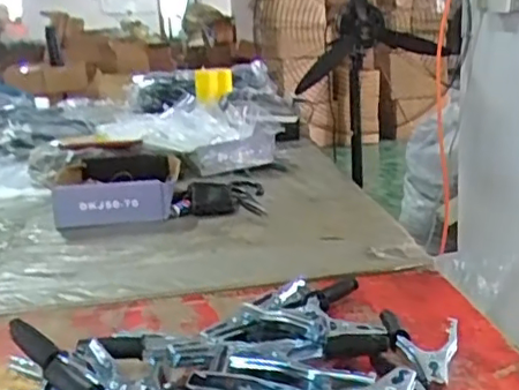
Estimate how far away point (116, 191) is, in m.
1.206
